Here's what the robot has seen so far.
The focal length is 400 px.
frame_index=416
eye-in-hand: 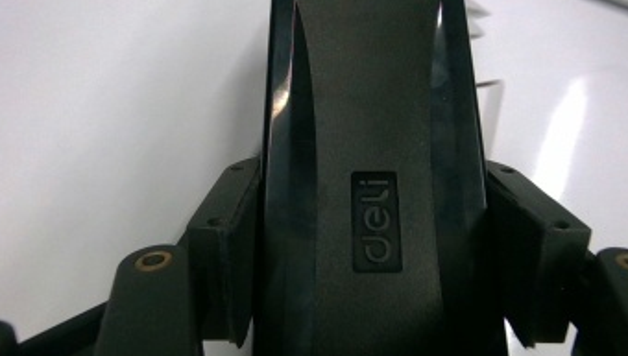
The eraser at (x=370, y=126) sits 8.3 cm from the camera.
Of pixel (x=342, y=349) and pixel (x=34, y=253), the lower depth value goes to pixel (x=342, y=349).
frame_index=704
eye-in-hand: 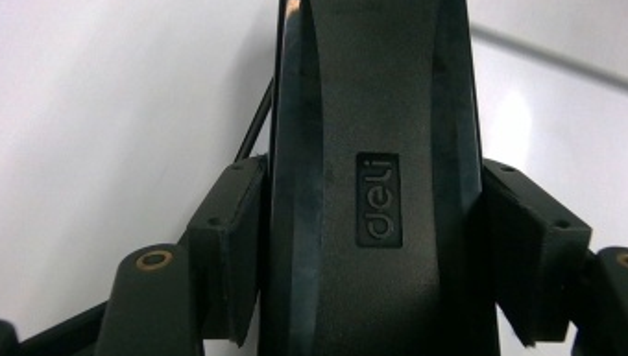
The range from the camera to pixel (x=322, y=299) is 7.6 cm.
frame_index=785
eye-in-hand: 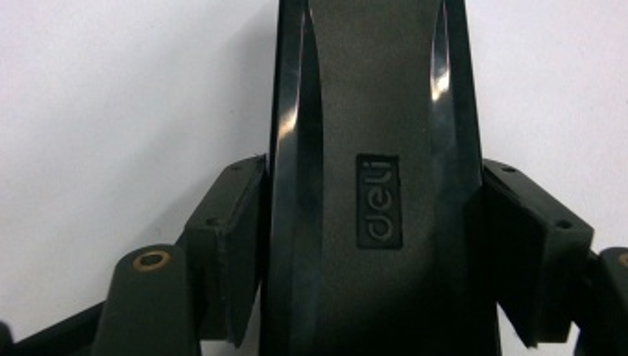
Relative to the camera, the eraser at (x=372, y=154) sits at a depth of 8.3 cm.
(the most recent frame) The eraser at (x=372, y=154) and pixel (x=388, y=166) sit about 0.4 cm from each other.
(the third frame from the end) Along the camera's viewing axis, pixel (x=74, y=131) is 13.2 cm out.
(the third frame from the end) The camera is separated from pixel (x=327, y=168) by 8.1 cm.
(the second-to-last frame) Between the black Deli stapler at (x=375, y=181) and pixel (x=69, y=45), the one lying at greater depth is pixel (x=69, y=45).
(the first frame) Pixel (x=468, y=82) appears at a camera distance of 8.4 cm.
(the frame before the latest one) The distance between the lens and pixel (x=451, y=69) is 8.8 cm.
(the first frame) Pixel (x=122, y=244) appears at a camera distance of 12.2 cm.
